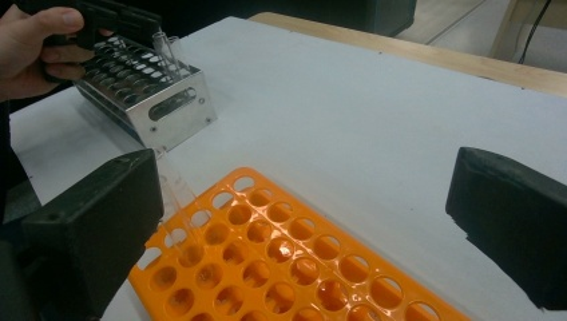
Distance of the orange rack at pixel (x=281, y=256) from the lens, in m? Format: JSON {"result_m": 0.199}
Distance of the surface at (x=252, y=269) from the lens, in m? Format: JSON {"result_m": 0.195}
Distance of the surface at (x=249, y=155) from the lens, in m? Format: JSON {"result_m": 0.340}
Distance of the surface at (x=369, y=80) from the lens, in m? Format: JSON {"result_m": 0.420}
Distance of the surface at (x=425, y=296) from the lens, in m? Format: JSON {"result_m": 0.167}
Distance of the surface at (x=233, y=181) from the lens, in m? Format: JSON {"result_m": 0.247}
